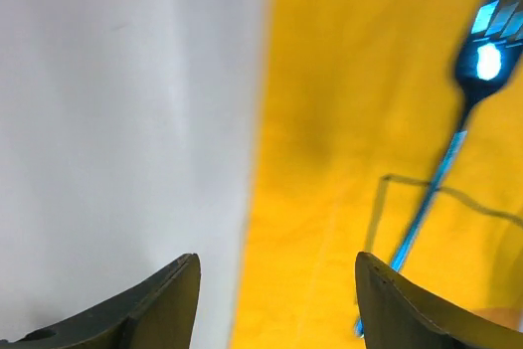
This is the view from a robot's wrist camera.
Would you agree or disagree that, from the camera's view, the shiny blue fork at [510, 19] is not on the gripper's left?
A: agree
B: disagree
A
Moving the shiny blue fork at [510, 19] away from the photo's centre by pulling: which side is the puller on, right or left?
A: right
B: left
A
